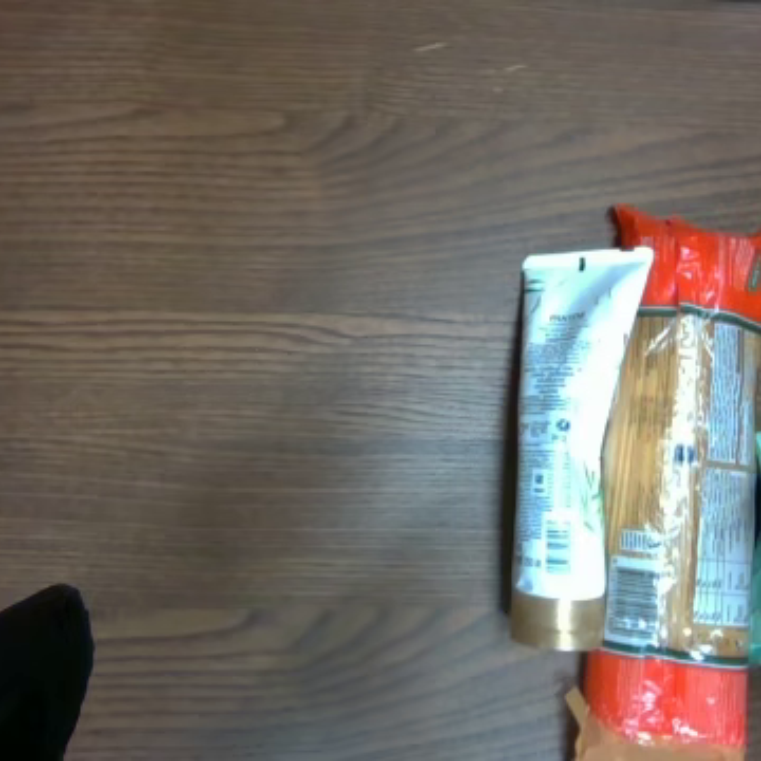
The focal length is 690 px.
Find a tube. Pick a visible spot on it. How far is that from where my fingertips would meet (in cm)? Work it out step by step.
Where the fingertips would meet: at (433, 625), depth: about 9.5 cm
Tube: at (584, 286), depth: about 37.3 cm
Forward = object depth - fingertip depth = 37.3 - 9.5 = 27.8 cm
Right of the fingertips: about 7.9 cm
Down from the fingertips: about -8.6 cm
Total distance = sqrt(forward^2 + right^2 + down^2) = sqrt(27.8^2 + 7.9^2 + (-8.6)^2) = 30.2 cm
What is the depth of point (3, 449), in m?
0.368
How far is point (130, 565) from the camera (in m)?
0.367
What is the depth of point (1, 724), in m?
0.079
